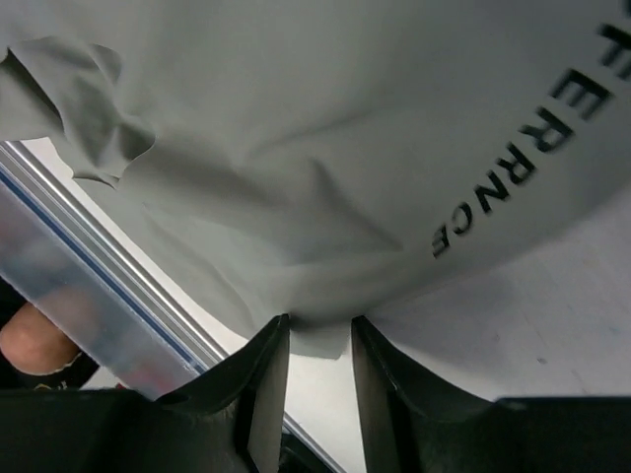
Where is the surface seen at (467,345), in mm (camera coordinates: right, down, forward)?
(46, 33, 124)

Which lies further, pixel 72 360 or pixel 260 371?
pixel 72 360

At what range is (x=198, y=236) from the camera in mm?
167

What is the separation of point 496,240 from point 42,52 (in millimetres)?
164

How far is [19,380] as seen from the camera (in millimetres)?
670

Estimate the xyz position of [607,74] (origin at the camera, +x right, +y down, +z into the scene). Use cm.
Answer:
(4.6, -2.7, 6.1)

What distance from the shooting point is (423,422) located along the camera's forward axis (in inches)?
2.18

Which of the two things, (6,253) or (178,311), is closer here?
(178,311)

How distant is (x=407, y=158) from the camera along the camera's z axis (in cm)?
9.4

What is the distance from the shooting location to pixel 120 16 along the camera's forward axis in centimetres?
10.7

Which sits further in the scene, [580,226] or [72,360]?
[72,360]

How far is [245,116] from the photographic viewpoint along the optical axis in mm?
110

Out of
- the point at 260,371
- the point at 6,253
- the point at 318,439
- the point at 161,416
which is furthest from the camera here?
the point at 6,253

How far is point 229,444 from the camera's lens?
67 mm

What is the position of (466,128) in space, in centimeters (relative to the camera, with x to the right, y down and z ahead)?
(3.0, -2.4, 8.2)

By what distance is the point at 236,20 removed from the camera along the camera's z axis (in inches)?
3.60

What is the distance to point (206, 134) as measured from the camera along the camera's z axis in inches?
4.85

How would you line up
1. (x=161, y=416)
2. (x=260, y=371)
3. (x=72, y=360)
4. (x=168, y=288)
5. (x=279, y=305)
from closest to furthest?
1. (x=161, y=416)
2. (x=260, y=371)
3. (x=279, y=305)
4. (x=168, y=288)
5. (x=72, y=360)

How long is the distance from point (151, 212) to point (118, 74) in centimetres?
6.5

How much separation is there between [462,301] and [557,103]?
61 millimetres

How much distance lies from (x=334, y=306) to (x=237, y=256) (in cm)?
4.6

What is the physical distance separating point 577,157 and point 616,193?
0.010 metres

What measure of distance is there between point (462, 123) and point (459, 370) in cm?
8.9
